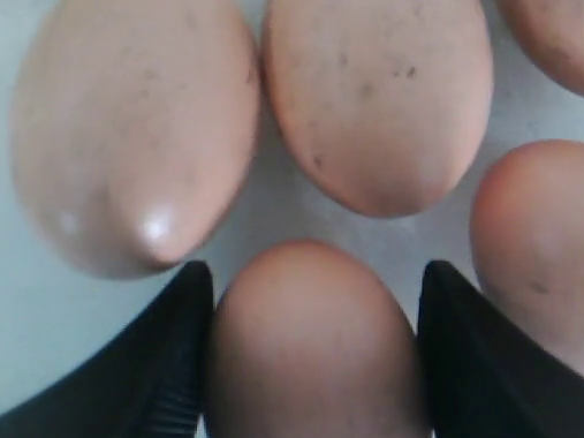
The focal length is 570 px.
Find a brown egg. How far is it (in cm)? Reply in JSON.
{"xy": [134, 114], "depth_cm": 7.8}
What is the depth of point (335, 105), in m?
0.085
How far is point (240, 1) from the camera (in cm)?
12.9
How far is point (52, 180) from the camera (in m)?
0.080
